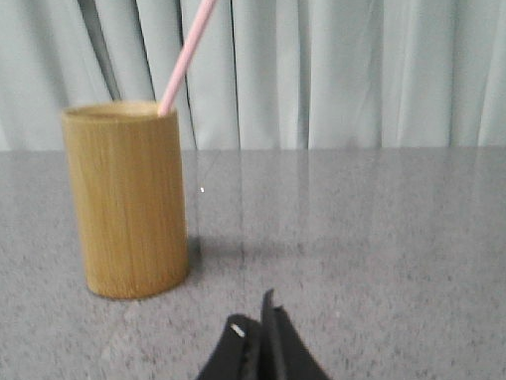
Q1. In the camera's picture, would you move the gripper up or down to point at the chopstick?
A: down B: up
A1. B

Q2. how far is the chopstick off the gripper centerline, left or right?
A: right 0.05 metres B: left 0.05 metres
A2. B

Q3. The holder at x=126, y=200 right of the gripper?
A: No B: Yes
A3. A

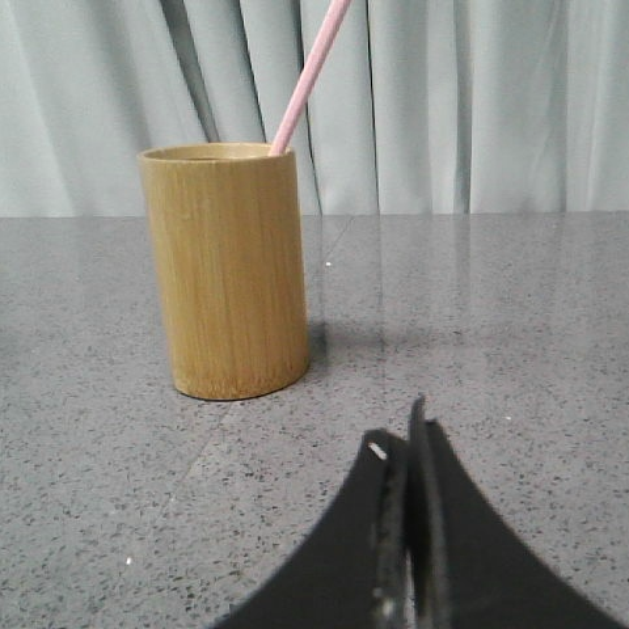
Q4. In the camera's picture, would you move the gripper up or down to point at the chopstick?
A: down B: up
A4. B

Q5. how far is the cylinder off the gripper centerline, left or right?
A: right 0.09 metres B: left 0.09 metres
A5. B

Q6. The chopstick right of the gripper?
A: No B: Yes
A6. A

